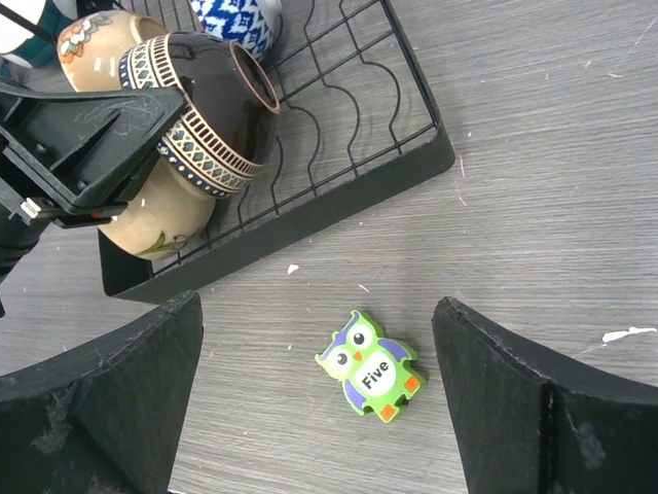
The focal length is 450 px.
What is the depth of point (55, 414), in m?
0.068
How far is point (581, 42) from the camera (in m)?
0.302
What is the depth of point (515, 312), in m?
0.287
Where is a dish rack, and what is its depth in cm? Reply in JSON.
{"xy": [362, 139], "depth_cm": 34.9}
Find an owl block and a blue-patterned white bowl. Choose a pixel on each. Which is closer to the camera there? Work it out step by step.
Owl block: at (365, 359), depth ≈ 30.5 cm
Blue-patterned white bowl: at (245, 21), depth ≈ 33.9 cm
Comparison: 30.5 < 33.9
Answer: owl block
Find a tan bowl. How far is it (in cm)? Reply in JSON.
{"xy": [96, 40], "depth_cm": 35.5}
